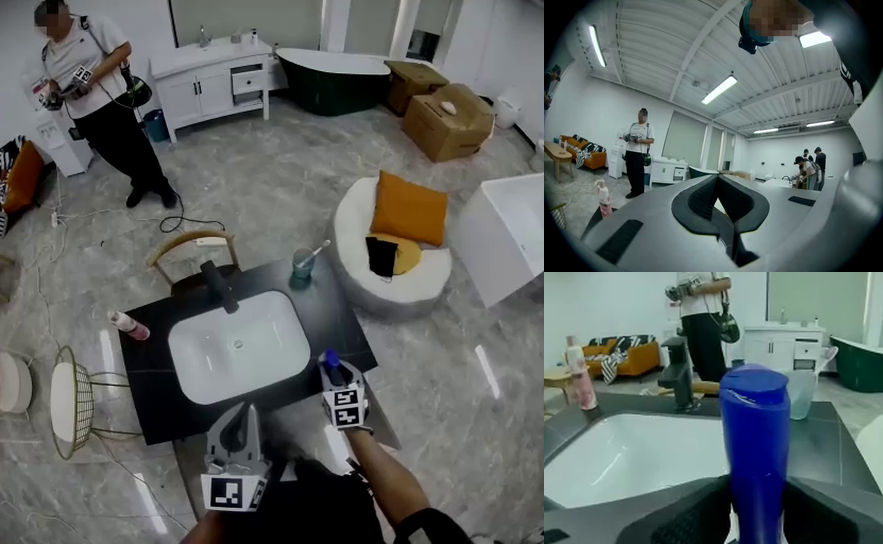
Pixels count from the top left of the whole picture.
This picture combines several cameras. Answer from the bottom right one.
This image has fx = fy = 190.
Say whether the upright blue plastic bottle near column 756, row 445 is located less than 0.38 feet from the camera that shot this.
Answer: yes
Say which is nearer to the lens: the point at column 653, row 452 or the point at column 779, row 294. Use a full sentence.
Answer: Comparing the point at column 653, row 452 with the point at column 779, row 294, the nearer to the camera is the point at column 653, row 452.
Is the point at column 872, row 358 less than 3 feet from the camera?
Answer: no
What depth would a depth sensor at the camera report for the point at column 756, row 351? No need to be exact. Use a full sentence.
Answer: Looking through the camera, the point at column 756, row 351 is about 7 feet away.
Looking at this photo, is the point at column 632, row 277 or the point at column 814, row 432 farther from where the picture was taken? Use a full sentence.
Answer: As for the point at column 632, row 277 and the point at column 814, row 432, the farther away is the point at column 632, row 277.
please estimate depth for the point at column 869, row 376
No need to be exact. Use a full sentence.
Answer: From the viewpoint of this photo, the point at column 869, row 376 is 6 feet away.
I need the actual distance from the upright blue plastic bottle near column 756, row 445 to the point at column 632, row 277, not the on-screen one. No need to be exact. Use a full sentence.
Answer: distance from the upright blue plastic bottle near column 756, row 445 to the point at column 632, row 277 is roughly 12 feet
